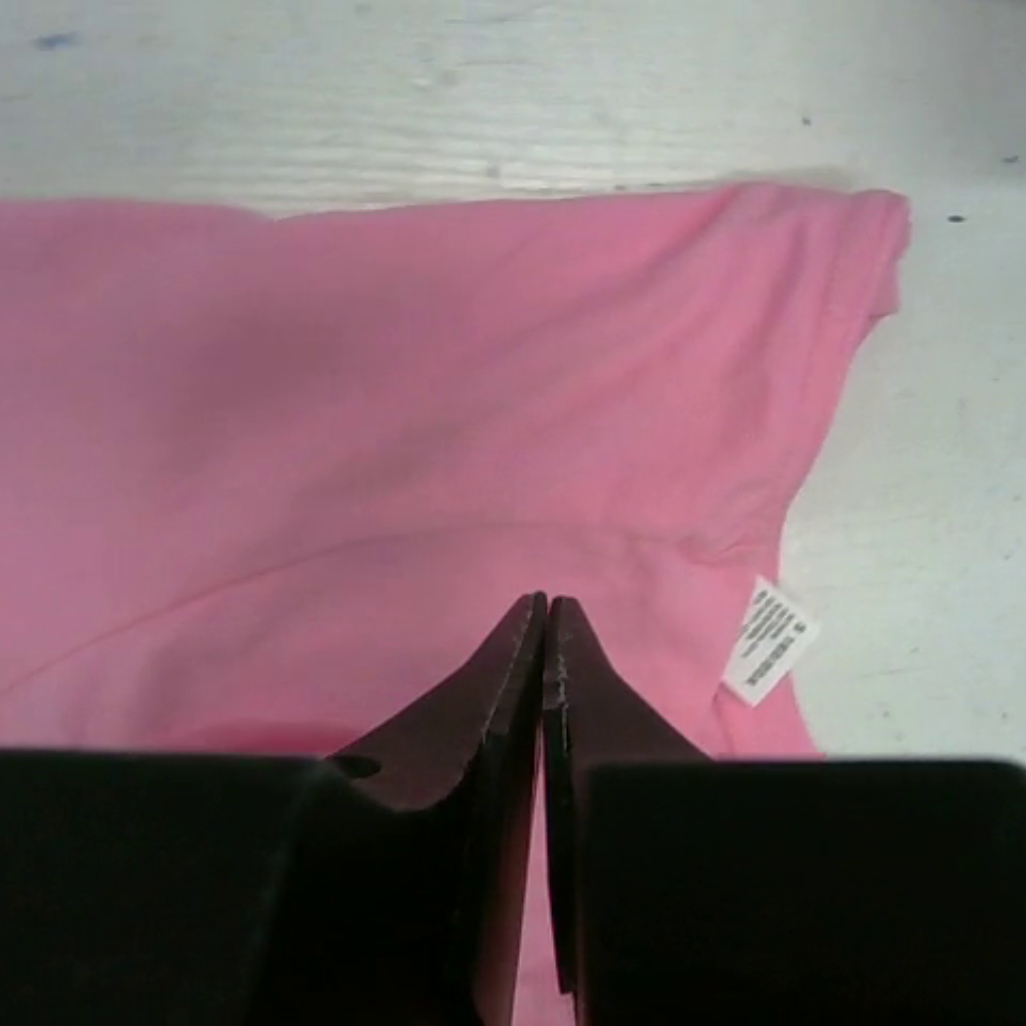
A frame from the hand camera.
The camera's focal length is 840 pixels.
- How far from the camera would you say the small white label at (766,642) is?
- 0.242 m
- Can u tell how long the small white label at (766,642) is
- 0.033 m
